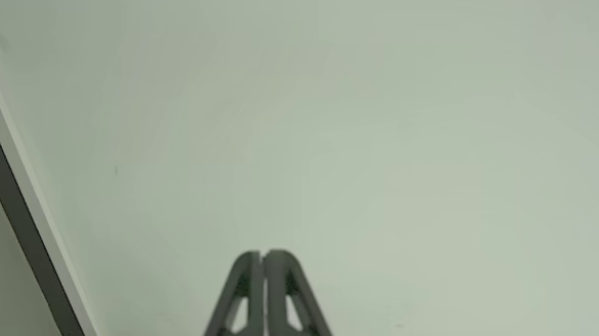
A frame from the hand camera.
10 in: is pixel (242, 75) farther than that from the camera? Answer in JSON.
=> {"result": true}
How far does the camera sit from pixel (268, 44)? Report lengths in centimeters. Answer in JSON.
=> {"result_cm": 64.5}
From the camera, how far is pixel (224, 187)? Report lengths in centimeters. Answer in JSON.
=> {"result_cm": 72.4}
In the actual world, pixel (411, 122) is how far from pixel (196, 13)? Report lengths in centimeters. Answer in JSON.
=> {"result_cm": 30.9}
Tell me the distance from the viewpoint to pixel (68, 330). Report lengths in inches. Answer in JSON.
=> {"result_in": 32.7}
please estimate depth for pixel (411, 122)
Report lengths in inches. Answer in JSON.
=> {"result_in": 27.1}
